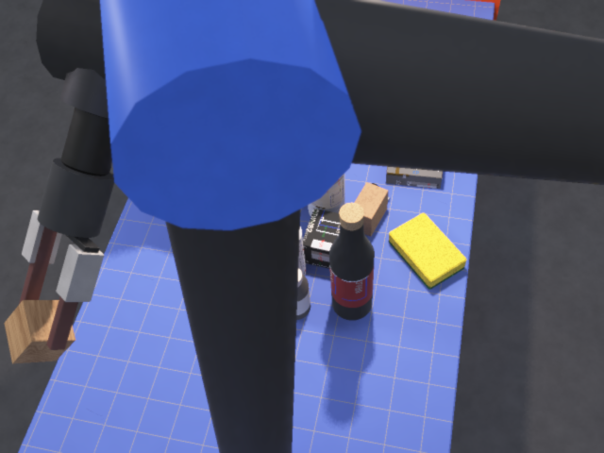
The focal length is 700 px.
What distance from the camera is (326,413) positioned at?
953mm

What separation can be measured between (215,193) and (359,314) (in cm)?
77.2

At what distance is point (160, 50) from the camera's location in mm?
226

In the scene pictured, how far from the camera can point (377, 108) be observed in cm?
26.9

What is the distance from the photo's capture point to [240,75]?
221mm

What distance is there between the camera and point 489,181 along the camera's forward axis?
7.047ft

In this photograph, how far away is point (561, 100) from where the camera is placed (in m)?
0.295

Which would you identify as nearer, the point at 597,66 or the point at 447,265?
the point at 597,66

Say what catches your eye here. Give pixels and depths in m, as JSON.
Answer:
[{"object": "sponge", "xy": [427, 250], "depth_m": 1.057}, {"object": "bottle", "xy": [351, 266], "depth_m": 0.909}, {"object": "box", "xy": [373, 206], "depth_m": 1.080}, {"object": "block", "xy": [33, 332], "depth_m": 0.706}]

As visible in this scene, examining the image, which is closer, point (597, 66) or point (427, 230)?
point (597, 66)

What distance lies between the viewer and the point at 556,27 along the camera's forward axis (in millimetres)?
2512

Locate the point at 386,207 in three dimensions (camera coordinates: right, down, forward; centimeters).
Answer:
(13.5, -3.1, 112.7)

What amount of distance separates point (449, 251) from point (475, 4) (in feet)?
1.991

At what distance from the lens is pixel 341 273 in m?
0.924

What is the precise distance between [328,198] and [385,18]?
80.0 centimetres

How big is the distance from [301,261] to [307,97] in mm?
794

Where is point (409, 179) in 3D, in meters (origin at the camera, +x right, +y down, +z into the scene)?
(0.174, -0.076, 1.146)

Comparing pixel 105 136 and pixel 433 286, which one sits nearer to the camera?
pixel 105 136
